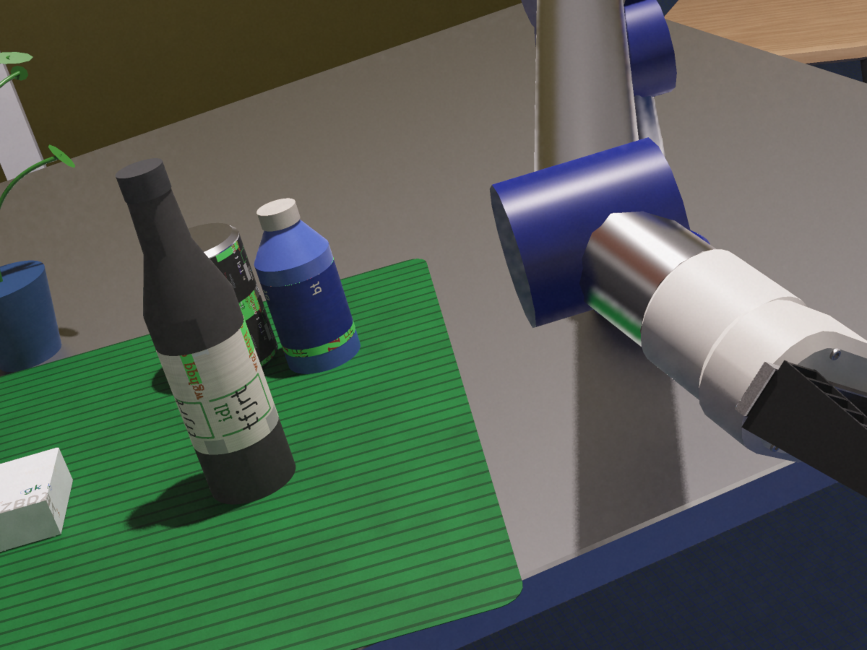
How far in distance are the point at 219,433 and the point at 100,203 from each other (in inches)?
30.50

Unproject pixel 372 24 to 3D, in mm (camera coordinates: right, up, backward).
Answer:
(-200, 982, -4586)

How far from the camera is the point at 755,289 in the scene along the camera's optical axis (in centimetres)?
58.7

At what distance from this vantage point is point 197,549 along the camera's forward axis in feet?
2.935

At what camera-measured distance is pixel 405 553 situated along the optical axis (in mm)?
831

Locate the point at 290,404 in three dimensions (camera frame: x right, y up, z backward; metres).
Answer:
(-0.106, -0.059, -1.040)

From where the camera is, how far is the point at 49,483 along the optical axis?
962 mm

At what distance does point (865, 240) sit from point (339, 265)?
460 millimetres

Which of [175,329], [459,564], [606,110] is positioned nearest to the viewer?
[606,110]

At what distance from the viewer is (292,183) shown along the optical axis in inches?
58.93

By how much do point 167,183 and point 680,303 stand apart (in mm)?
384

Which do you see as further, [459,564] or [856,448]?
[459,564]

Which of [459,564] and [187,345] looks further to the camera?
[187,345]

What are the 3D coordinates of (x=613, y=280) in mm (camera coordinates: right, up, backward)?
(80, 20, -625)

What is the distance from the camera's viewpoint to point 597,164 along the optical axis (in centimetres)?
65.3

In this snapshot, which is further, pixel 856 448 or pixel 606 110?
pixel 606 110

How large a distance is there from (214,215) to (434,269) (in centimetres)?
36.4

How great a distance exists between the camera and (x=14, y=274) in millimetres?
1232

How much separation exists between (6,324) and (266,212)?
0.994ft

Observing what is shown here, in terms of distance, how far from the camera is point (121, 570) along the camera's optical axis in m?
0.895

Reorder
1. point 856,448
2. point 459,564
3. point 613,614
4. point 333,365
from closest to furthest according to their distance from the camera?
point 856,448 → point 459,564 → point 333,365 → point 613,614

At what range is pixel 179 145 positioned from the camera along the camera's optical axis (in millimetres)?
1741

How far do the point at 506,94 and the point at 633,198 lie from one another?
96.4 centimetres
